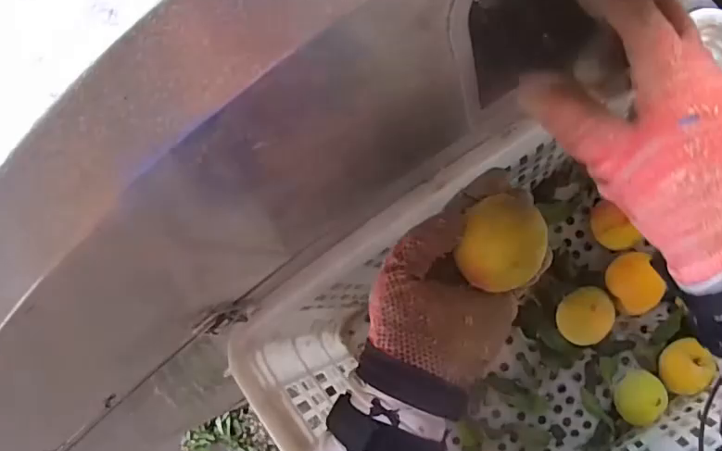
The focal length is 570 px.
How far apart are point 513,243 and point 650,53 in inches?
5.68

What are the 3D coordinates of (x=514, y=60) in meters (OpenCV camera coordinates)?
(0.098, -0.111, 0.359)

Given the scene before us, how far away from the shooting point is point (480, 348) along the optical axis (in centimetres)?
33.3

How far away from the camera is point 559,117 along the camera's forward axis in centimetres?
23.9

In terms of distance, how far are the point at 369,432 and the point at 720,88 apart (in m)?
0.257

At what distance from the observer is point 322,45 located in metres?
0.190

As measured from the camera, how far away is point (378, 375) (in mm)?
329

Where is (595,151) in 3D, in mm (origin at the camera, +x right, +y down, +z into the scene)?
(102, -34, 234)

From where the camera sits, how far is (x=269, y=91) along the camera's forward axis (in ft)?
0.646

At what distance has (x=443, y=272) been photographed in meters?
0.345

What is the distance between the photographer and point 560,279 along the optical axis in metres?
0.641

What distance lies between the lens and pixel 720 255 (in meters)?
0.219

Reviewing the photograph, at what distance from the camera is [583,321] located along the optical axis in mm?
611

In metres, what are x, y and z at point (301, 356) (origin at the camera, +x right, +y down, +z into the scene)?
(-0.063, 0.129, 0.560)
